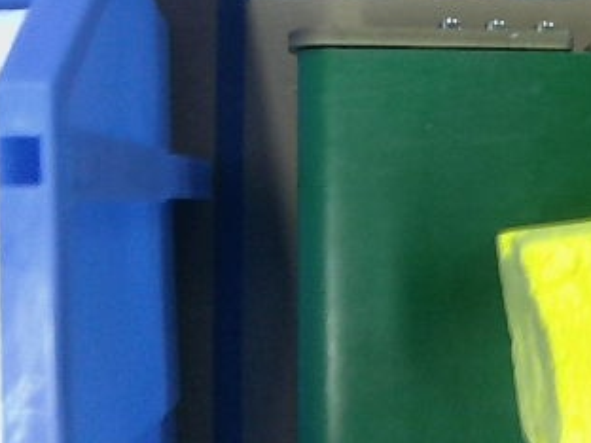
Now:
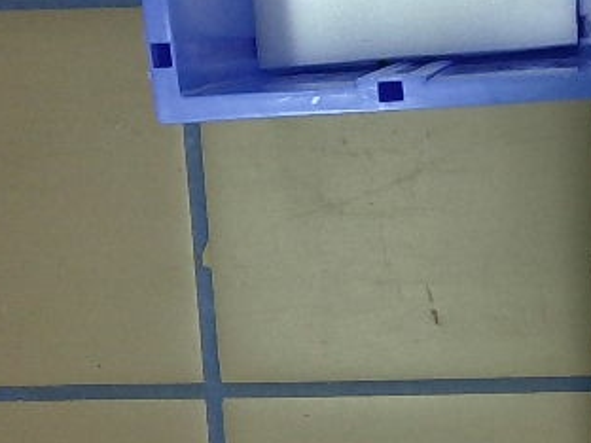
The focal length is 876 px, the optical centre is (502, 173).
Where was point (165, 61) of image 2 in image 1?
out of view
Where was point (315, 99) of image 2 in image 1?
out of view
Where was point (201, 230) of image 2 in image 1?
out of view
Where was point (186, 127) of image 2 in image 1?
out of view
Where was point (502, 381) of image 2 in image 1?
out of view
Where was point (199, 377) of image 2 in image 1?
out of view
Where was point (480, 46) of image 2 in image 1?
out of view
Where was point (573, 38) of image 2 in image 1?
out of view
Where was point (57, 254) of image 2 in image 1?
out of view
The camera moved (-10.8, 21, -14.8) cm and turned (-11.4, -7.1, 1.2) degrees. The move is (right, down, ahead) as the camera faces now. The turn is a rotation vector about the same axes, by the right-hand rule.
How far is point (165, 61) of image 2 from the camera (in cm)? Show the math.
Same point in image 1: out of view, so can't triangulate
Estimated depth ≈ 36.2 cm
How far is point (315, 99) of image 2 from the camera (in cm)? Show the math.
Same point in image 1: out of view, so can't triangulate
Estimated depth ≈ 36.4 cm
